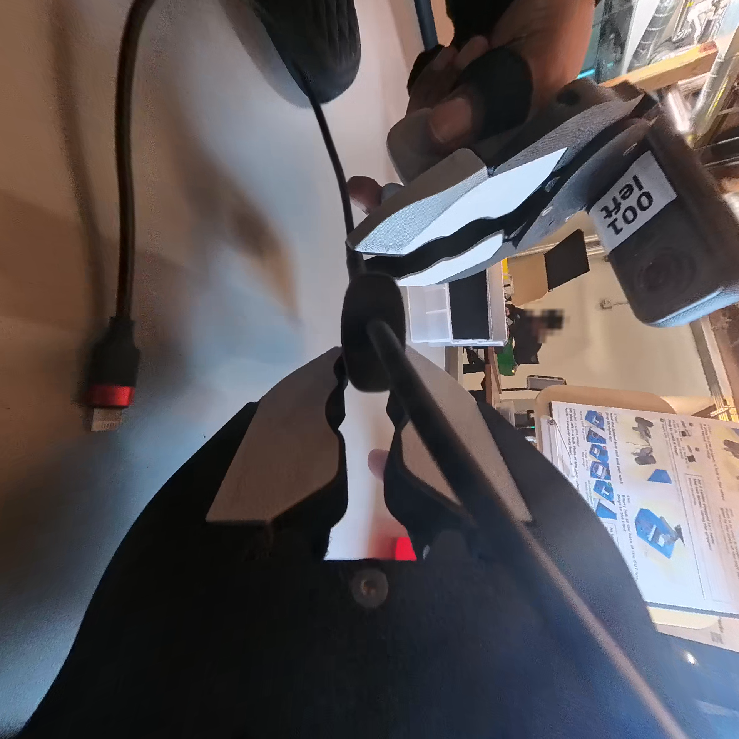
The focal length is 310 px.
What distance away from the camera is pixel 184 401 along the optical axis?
0.116 metres

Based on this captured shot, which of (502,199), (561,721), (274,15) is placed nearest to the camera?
(561,721)

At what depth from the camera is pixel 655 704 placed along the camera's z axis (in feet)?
0.132

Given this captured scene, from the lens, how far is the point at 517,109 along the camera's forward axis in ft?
0.389

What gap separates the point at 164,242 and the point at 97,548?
3.94 inches

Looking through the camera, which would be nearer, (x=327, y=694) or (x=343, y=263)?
(x=327, y=694)

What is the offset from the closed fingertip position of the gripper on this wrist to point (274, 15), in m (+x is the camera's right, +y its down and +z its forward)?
(-0.049, -0.178, 0.019)

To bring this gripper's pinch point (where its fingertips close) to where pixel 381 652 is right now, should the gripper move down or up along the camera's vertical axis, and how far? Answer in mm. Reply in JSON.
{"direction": "down", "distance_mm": 47}

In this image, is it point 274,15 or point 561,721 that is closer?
point 561,721

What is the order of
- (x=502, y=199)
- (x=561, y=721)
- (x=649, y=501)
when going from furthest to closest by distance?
(x=649, y=501)
(x=502, y=199)
(x=561, y=721)

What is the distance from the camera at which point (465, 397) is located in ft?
0.317

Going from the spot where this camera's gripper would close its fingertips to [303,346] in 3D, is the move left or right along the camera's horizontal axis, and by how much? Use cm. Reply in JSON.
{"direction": "left", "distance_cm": 3.8}

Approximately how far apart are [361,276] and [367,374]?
0.086 ft

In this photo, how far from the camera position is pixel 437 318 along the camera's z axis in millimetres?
343

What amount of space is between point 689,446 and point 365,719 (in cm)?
71.6

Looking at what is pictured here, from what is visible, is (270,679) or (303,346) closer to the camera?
(270,679)

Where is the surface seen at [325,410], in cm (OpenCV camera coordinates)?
(-1.3, 1.2, 9.1)

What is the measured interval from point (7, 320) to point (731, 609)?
77.5 centimetres

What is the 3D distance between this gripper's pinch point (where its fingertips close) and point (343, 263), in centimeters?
11.7

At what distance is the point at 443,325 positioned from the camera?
1.116ft

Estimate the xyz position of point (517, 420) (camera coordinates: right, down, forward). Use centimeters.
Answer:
(125.8, 43.6, 262.9)

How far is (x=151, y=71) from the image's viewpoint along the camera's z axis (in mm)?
112

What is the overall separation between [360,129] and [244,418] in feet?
0.979

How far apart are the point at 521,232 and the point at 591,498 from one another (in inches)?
19.70

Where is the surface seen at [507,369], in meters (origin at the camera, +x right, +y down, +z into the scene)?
(0.972, -0.001, 2.183)

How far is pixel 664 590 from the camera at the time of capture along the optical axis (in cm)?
44.1

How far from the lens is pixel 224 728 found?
0.037m
